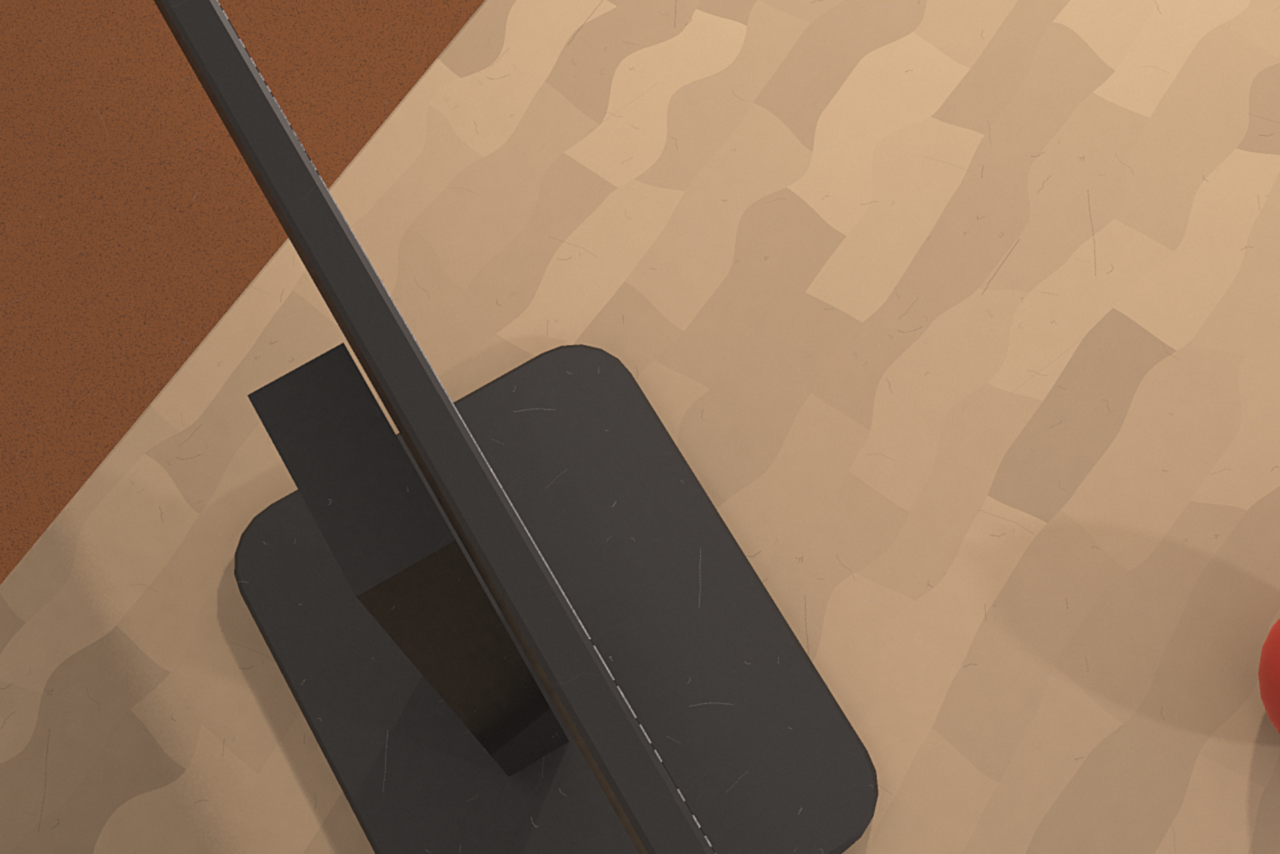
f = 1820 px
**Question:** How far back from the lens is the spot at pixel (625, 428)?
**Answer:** Approximately 694 mm.

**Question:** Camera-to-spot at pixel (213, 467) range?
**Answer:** Approximately 709 mm.

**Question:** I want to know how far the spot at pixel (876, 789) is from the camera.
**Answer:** Approximately 646 mm.

